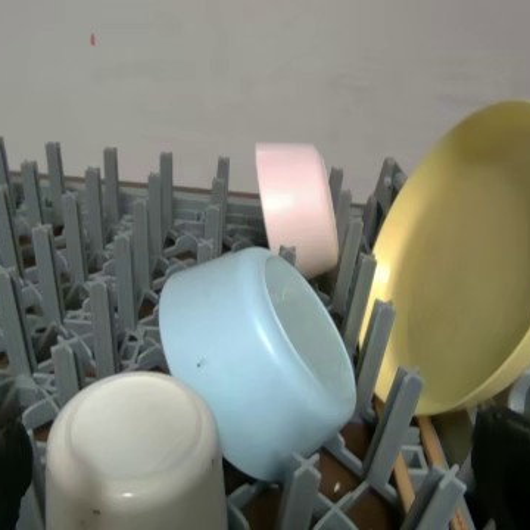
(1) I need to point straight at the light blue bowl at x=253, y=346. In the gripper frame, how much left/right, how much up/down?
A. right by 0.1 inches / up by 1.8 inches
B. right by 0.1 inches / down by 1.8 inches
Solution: B.
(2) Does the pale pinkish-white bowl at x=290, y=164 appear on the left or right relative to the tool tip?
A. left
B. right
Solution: B.
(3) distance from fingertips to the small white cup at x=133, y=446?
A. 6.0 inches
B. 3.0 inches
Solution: B.
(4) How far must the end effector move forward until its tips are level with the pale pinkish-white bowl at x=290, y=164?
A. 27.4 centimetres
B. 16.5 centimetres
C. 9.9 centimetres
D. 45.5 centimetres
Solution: A.
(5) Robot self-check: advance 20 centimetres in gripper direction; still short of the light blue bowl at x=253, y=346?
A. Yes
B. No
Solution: B.
